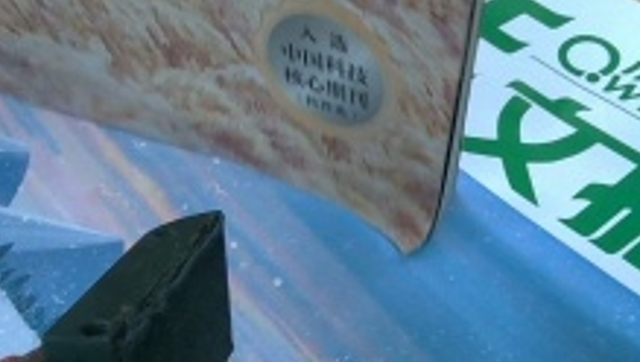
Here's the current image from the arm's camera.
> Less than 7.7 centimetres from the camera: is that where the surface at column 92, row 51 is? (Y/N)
N
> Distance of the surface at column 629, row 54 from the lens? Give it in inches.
About 6.0 inches
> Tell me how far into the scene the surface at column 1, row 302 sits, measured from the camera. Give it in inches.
About 5.5 inches
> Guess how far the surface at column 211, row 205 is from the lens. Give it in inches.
About 5.8 inches
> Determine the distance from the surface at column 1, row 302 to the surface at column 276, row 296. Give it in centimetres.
About 5.8 centimetres
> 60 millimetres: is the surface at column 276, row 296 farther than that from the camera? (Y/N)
Y
